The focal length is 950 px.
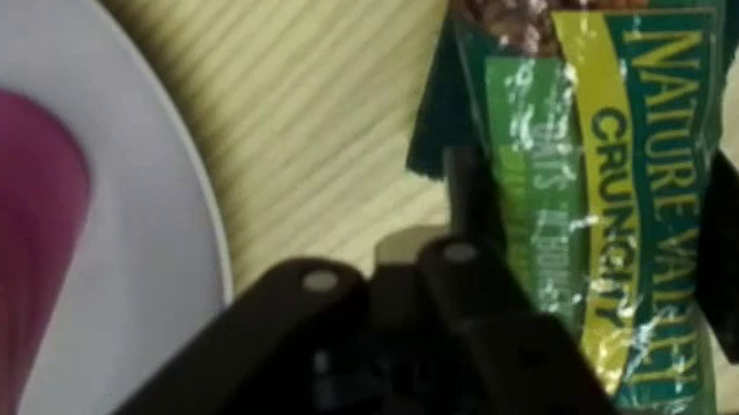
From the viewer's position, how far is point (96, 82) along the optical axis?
0.248 metres

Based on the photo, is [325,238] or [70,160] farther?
[325,238]

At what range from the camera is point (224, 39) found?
248mm

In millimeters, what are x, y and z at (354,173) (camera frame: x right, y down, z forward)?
(-4, -10, 263)

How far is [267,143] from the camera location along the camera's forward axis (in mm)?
260

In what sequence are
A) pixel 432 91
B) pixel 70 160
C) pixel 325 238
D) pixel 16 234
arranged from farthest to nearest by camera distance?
pixel 325 238 > pixel 70 160 > pixel 432 91 > pixel 16 234

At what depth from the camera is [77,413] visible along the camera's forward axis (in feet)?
0.974

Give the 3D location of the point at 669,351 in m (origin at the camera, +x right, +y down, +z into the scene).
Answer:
(0.050, 0.024, 0.159)

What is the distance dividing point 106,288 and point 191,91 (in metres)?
0.064

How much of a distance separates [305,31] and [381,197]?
5.1 centimetres

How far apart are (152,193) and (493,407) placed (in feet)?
0.599

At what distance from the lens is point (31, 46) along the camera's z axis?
24.5cm

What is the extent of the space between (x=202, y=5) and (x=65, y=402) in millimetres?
130

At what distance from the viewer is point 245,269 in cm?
27.9

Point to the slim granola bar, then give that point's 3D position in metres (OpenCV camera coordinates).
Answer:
(592,90), at (0.035, -0.018, 0.146)

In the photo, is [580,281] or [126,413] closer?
[126,413]

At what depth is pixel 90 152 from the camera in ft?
0.847

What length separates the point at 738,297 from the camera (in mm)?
136
